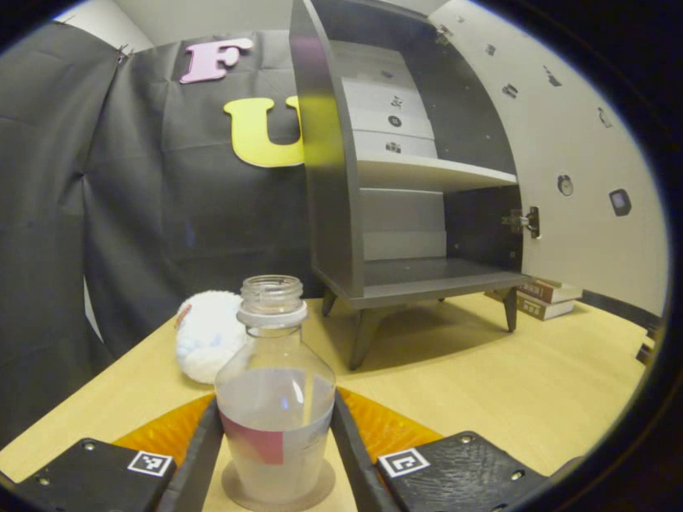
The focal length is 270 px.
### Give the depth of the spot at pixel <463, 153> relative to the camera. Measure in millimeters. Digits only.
565

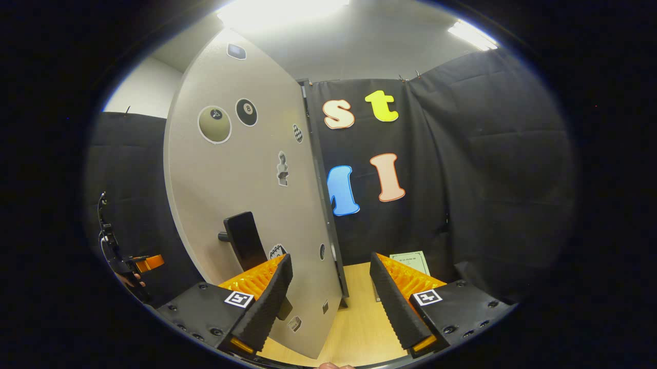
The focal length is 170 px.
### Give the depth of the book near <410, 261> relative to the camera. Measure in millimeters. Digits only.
614

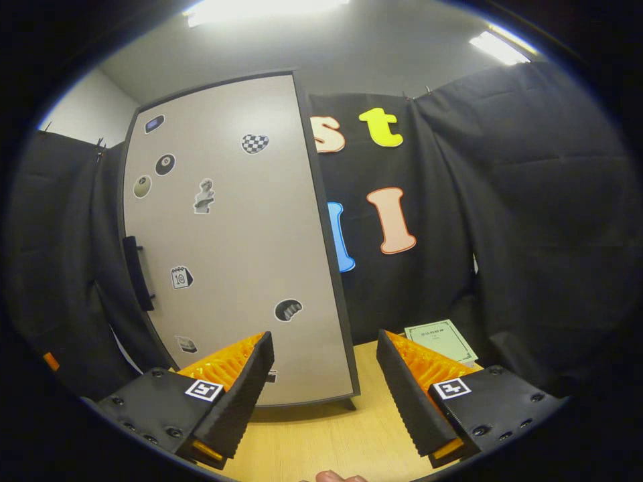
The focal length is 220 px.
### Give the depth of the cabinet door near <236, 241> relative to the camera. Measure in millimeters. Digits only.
321

